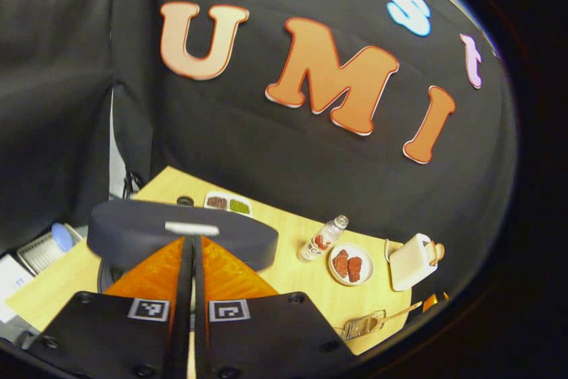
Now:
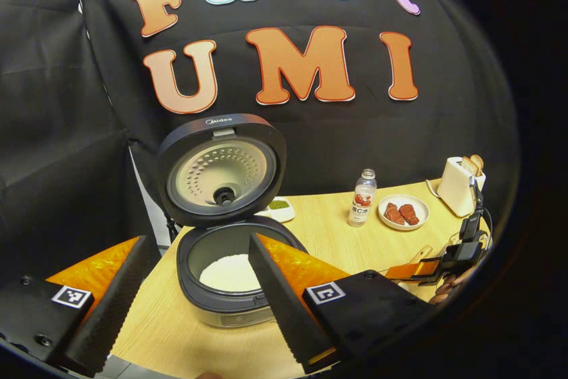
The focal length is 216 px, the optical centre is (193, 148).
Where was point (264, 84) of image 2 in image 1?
[281, 78]
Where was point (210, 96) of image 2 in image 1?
[217, 67]
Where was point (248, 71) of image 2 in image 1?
[271, 57]
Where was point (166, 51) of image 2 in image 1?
[190, 5]
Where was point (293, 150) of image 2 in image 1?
[278, 157]
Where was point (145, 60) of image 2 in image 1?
[164, 7]
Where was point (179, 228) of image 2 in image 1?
[136, 187]
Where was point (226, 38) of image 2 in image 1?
[264, 14]
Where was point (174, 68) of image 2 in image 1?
[191, 25]
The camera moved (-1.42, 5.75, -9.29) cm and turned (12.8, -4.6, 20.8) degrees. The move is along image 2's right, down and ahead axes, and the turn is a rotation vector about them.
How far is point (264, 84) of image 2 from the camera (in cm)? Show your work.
Same point in image 1: (281, 78)
Lens distortion: too large to triangulate
Depth by eye ≈ 67.9 cm
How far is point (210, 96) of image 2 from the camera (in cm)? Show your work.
Same point in image 1: (217, 67)
Lens distortion: too large to triangulate
Depth by eye ≈ 78.9 cm
